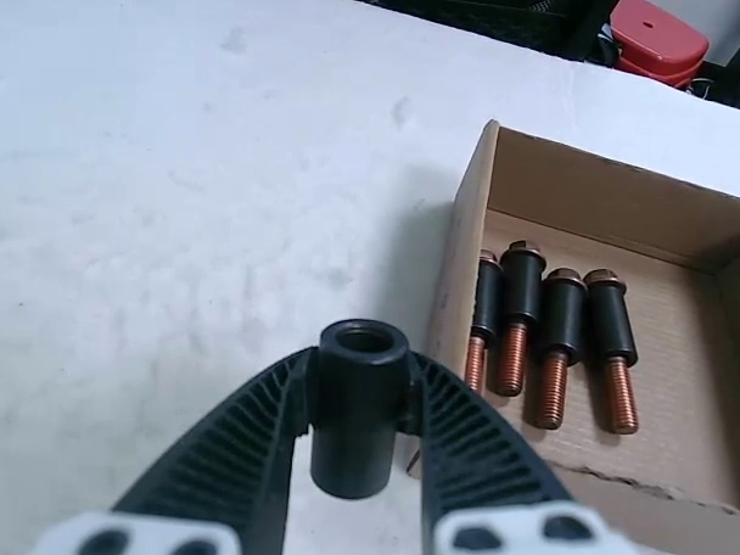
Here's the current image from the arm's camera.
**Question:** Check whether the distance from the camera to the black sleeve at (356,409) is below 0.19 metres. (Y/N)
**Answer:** Y

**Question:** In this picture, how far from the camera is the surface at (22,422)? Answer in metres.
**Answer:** 0.181 metres

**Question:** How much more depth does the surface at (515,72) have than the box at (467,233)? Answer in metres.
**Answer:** 0.180 metres

